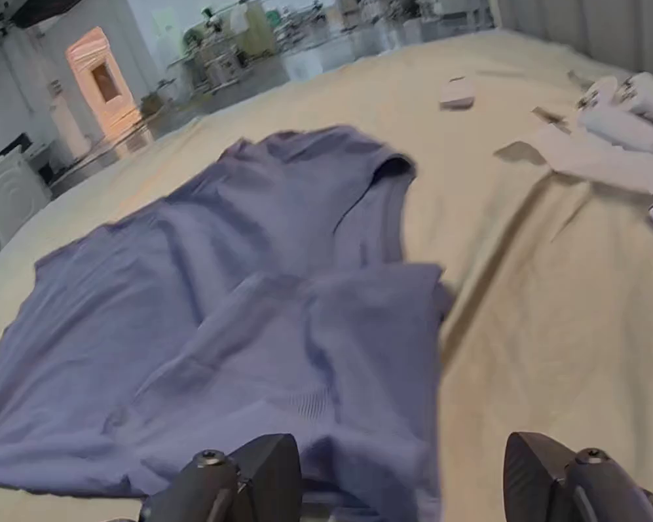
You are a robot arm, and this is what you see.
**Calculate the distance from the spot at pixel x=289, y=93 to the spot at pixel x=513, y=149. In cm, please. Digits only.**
68.8

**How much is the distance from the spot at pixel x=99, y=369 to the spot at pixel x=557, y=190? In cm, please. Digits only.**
44.5

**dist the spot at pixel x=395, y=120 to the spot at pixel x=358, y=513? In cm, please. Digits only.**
47.6

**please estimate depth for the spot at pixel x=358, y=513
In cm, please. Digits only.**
14.4

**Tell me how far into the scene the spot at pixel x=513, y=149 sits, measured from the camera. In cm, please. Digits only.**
33.6

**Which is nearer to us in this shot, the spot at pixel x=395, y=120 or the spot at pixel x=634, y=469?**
spot at pixel x=634, y=469

